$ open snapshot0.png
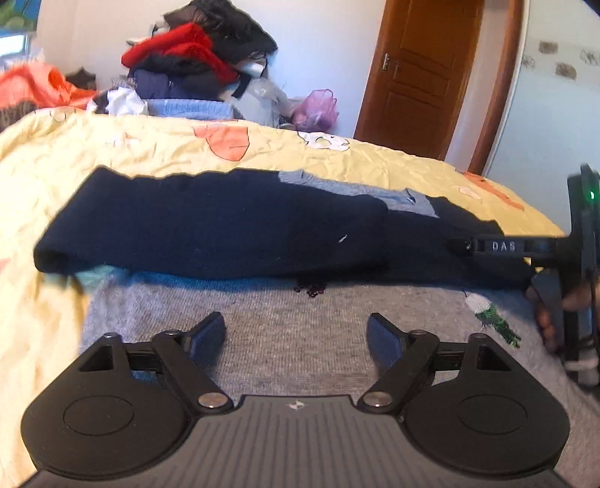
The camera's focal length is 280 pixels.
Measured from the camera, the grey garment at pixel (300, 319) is 159 mm away.
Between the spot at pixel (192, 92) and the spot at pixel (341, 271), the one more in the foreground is the spot at pixel (341, 271).
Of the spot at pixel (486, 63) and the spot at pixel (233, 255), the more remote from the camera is the spot at pixel (486, 63).
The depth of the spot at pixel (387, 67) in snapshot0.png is 1739 mm.
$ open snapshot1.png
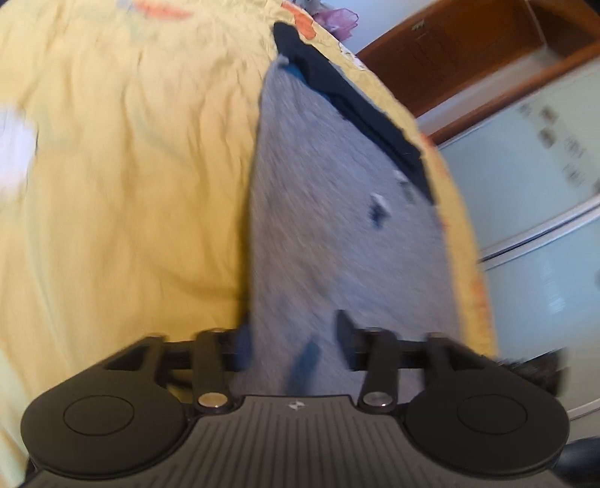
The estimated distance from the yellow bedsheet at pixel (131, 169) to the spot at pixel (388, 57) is 2498 mm.
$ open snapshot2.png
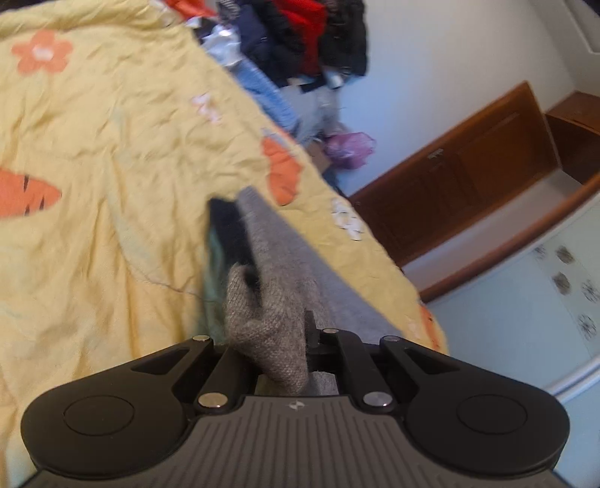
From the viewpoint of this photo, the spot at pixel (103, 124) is 205 mm away.
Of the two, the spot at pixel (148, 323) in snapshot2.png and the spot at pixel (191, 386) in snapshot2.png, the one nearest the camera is the spot at pixel (191, 386) in snapshot2.png.
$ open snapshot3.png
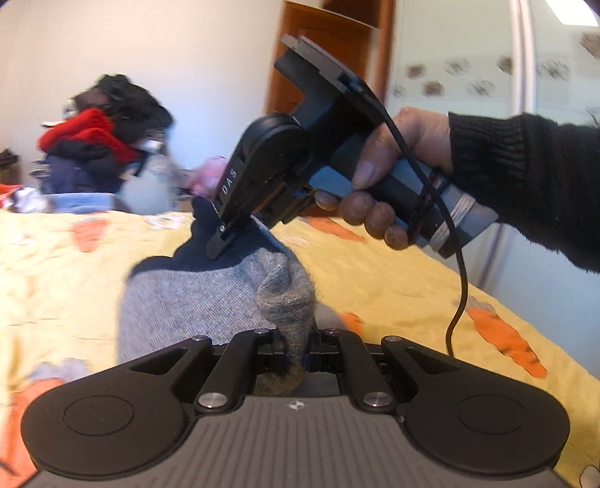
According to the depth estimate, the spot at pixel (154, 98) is 1702 mm from the camera.
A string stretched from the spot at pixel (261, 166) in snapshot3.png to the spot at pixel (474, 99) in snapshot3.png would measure 1019 mm.
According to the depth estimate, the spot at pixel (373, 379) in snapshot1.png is 69 mm from the camera.
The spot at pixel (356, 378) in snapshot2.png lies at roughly 68 mm from the camera.
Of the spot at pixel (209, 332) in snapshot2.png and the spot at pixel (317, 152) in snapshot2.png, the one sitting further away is the spot at pixel (317, 152) in snapshot2.png.
